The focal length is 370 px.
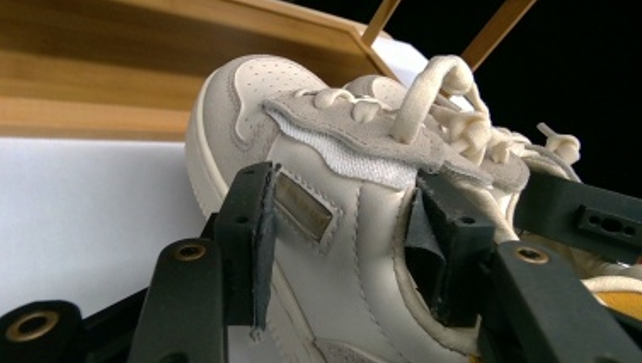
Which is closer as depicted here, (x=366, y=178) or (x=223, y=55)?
(x=366, y=178)

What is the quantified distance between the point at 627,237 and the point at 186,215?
0.609 feet

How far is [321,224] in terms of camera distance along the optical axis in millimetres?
92

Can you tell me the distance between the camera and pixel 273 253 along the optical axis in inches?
3.80

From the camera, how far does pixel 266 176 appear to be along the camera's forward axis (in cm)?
9.4

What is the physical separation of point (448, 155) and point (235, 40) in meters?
0.293

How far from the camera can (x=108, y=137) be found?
204mm

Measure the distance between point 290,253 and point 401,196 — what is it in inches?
1.26

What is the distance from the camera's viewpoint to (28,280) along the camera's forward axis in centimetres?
14.3

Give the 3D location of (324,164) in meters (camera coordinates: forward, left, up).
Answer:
(0.096, -0.001, 0.004)

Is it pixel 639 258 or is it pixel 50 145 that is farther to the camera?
pixel 50 145

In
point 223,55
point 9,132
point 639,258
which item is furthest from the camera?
point 223,55

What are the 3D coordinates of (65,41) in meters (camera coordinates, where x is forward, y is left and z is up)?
(0.233, 0.168, 0.092)

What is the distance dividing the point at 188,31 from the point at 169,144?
0.136 metres

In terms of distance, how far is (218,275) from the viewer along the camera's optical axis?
63 millimetres

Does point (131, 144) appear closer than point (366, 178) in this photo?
No

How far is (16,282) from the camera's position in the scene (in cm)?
14.1

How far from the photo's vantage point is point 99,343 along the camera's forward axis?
62 mm

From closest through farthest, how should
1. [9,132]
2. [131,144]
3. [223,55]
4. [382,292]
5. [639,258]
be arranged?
[382,292] → [639,258] → [9,132] → [131,144] → [223,55]

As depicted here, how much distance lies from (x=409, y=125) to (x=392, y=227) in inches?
1.08

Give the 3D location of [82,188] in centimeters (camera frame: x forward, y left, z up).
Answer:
(17.9, 12.0, -0.3)

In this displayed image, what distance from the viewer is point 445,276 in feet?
0.251

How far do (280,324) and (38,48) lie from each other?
0.771 ft
